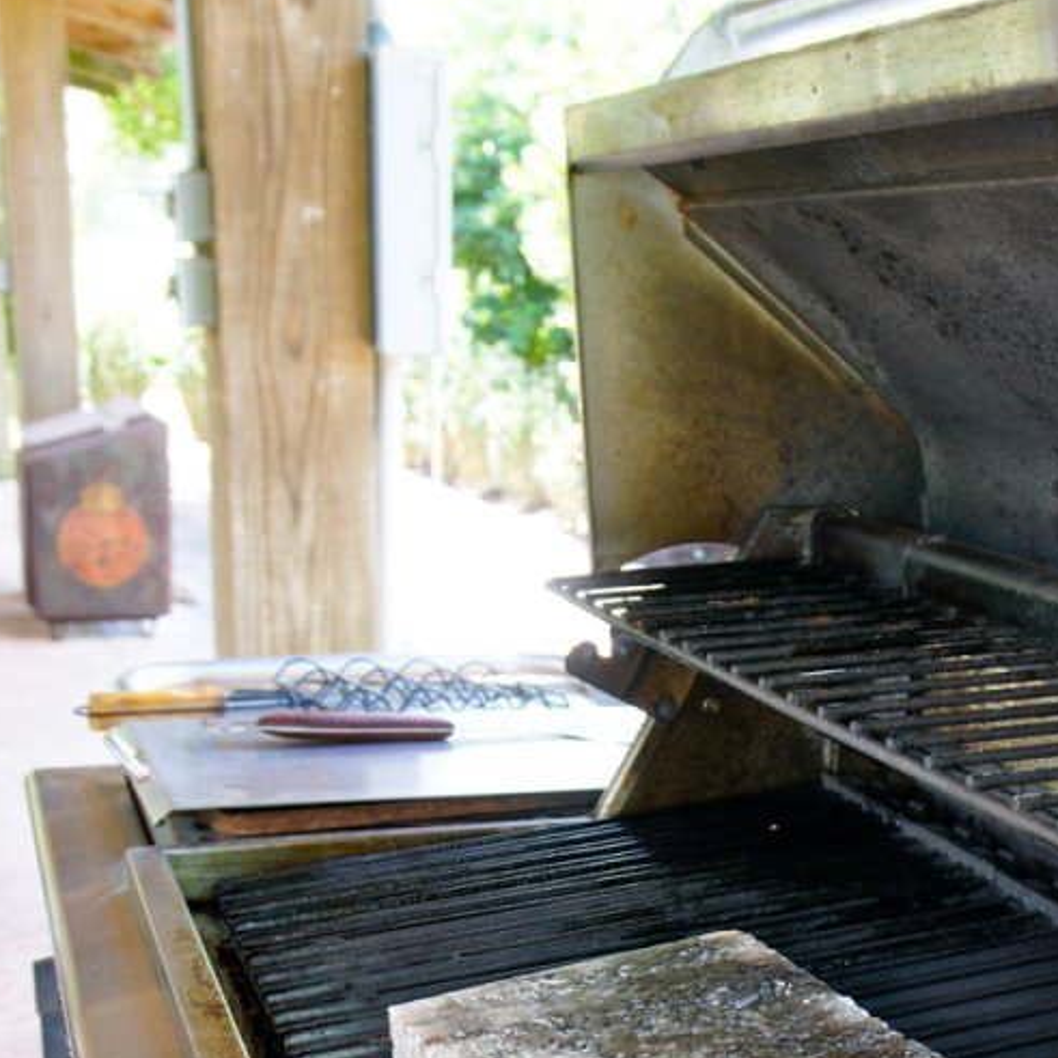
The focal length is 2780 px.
What's the camera's distance to the grilling tool at (335,690)? Measure in cm. Answer in JSON.
Answer: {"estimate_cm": 203}
